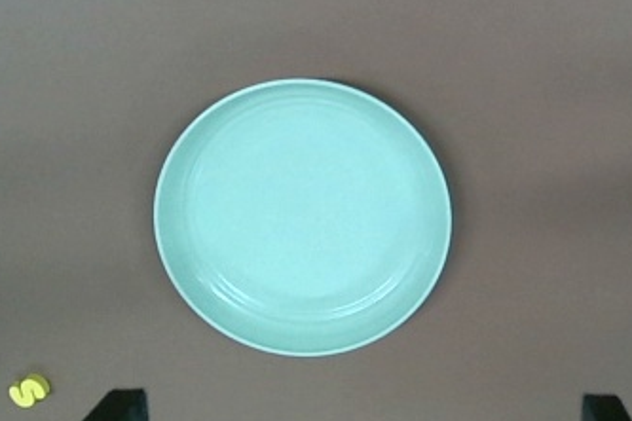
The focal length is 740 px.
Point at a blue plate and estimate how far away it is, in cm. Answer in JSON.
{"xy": [304, 198], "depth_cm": 50.9}
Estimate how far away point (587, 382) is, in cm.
55.9
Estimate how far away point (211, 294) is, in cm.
51.4
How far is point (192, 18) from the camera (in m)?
0.48
